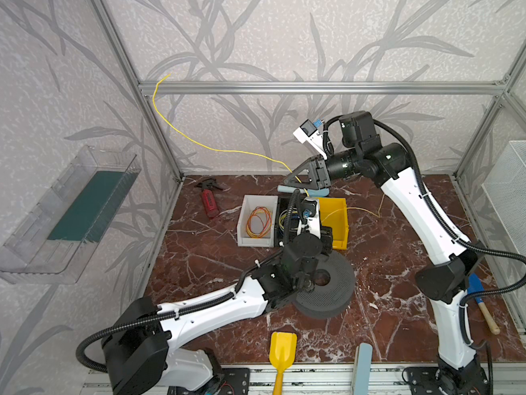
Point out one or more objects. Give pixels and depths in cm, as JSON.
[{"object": "grey perforated cable spool", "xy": [339, 291], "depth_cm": 84.7}, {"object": "aluminium frame rail", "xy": [486, 89], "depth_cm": 97.2}, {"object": "black storage bin", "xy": [283, 203], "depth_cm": 104.3}, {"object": "yellow and blue cable coil", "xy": [295, 218], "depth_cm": 108.1}, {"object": "white storage bin", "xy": [257, 220], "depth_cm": 101.5}, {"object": "orange and red cable coil", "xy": [258, 224], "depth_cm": 101.3}]
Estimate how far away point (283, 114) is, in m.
1.073
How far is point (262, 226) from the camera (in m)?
1.000
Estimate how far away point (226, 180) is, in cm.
121.9
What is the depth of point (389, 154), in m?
0.564
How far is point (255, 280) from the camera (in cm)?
55.8
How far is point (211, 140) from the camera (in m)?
1.150
